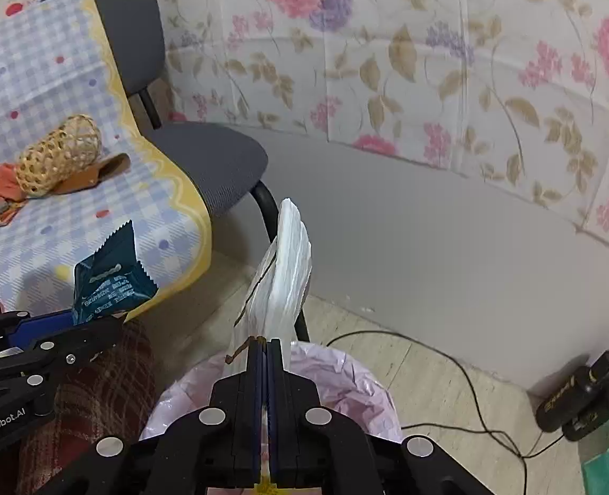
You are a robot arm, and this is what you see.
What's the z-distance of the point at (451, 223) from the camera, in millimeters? About 502 mm.
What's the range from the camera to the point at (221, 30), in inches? Maybe 20 in.
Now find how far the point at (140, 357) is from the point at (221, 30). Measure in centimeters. Around 62 cm, point to point.
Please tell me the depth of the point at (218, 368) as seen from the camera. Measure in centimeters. Its depth is about 36 cm.
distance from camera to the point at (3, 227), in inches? I'd say 11 in.
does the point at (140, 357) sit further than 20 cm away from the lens yes
